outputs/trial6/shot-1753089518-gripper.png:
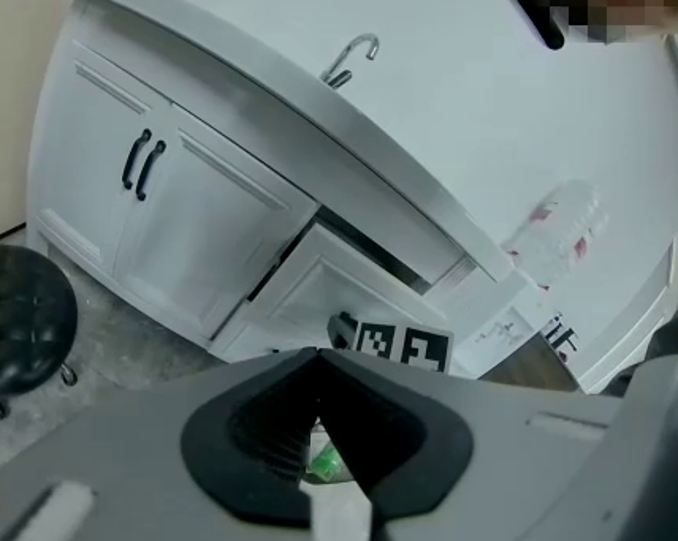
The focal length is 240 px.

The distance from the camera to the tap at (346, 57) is 51.9 cm.
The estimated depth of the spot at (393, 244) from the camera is 42.1 cm.
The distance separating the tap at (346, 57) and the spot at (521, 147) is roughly 74.0 cm.
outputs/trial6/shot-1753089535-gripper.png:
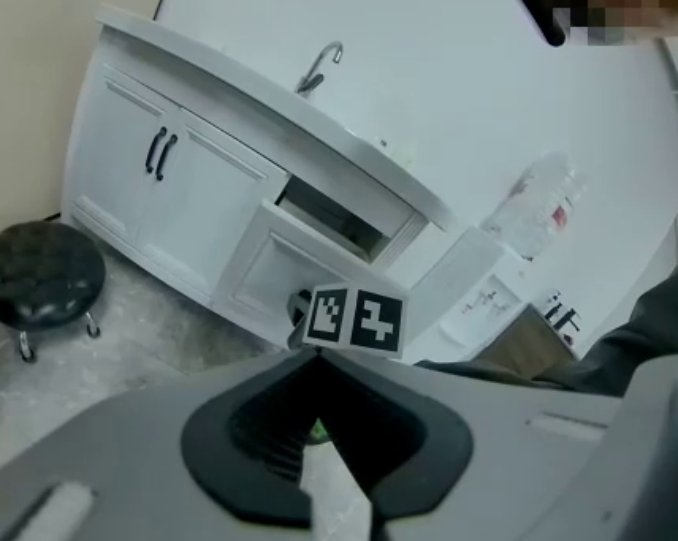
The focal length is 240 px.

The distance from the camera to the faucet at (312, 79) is 62.2 cm.
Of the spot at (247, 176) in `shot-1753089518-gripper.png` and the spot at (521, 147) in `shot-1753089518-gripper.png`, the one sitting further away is the spot at (521, 147) in `shot-1753089518-gripper.png`.
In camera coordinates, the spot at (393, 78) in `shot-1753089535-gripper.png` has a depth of 71.5 cm.
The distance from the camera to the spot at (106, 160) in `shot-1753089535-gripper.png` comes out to 41.6 cm.
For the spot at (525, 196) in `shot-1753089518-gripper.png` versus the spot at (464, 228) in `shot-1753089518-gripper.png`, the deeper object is the spot at (525, 196) in `shot-1753089518-gripper.png`.
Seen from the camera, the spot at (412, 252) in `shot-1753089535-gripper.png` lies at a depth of 110.8 cm.
